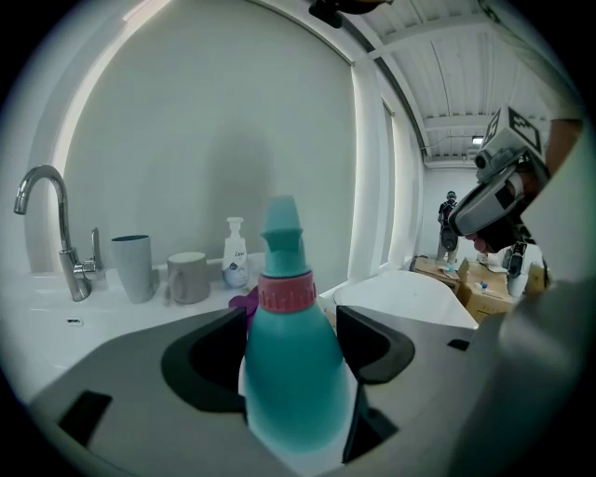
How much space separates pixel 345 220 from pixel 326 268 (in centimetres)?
34.7

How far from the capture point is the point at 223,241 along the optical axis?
1.569 feet

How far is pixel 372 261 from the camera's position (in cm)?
93.5

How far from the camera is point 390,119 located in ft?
4.244

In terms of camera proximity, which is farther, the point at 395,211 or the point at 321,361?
the point at 395,211

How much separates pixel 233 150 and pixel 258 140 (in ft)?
0.382

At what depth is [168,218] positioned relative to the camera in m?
0.352

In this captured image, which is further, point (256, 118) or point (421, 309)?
point (421, 309)

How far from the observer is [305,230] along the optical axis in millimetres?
713

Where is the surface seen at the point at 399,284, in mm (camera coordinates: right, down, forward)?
(750, 341, 869)

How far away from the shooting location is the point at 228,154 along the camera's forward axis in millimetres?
433

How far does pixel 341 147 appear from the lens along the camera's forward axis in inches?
31.14

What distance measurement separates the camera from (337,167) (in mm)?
795

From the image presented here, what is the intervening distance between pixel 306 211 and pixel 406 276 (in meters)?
0.955

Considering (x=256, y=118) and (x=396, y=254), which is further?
(x=396, y=254)

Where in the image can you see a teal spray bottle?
[289,374]

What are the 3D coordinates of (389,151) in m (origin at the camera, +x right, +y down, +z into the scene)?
(1.042, -0.982, 1.271)

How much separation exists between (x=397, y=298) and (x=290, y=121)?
3.969 ft
